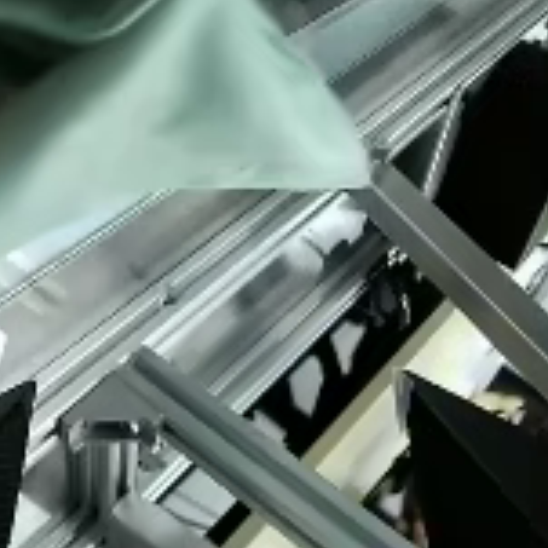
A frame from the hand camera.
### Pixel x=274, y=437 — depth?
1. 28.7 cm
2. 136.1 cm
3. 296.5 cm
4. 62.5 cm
4

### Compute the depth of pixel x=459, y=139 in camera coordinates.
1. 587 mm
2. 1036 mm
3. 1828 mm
1

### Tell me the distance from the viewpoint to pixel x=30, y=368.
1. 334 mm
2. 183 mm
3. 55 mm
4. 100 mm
1

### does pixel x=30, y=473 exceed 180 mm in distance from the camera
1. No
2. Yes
2

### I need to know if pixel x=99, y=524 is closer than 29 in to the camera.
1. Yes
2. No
1

